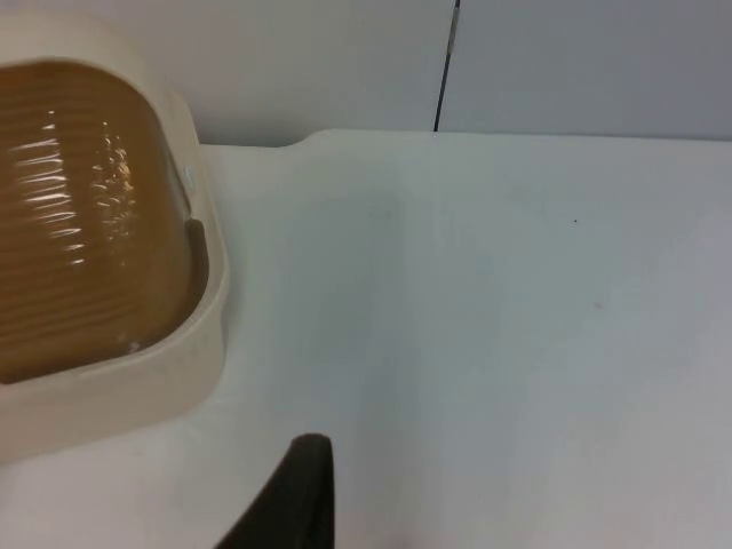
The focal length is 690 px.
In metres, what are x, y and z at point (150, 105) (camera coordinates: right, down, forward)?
(-0.124, -0.109, 0.407)

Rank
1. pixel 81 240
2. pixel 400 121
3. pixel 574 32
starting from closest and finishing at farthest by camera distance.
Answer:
pixel 81 240
pixel 574 32
pixel 400 121

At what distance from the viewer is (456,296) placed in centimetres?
60.9

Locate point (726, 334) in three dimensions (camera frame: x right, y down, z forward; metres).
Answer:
(0.308, 0.034, 0.599)

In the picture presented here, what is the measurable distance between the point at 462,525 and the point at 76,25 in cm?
41.2

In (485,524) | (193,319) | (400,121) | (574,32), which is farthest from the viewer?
(400,121)

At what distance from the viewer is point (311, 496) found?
9.0 cm

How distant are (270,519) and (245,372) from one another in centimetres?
48.5

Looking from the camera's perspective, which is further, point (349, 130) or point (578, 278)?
point (349, 130)

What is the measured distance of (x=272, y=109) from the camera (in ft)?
2.293

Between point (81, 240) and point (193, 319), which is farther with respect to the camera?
point (193, 319)

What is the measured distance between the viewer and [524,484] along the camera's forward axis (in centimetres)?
51.9

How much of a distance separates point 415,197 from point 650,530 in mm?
348

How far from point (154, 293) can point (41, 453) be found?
0.182m

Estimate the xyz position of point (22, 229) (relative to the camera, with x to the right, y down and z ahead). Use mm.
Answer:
(-189, -36, 390)

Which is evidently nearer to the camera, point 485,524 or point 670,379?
point 485,524

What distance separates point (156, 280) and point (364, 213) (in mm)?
274

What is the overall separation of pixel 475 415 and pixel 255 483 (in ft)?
0.576

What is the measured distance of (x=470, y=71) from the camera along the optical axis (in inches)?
25.91

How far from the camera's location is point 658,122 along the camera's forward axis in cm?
71.6

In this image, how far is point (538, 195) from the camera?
0.678m

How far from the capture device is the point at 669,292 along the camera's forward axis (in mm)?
620

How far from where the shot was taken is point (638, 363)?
0.580 meters
